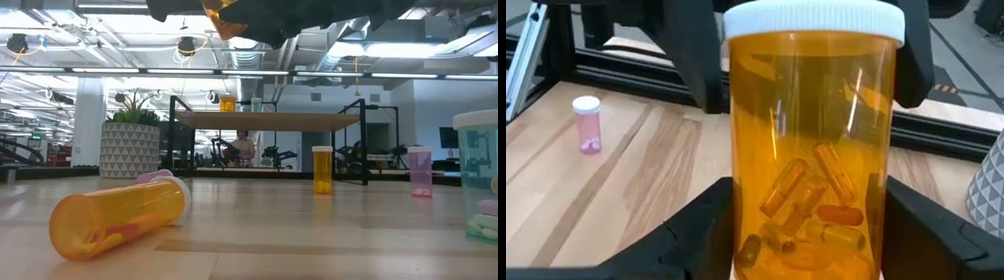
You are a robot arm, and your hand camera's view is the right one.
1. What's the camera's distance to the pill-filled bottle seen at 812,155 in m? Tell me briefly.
Approximately 0.083 metres.
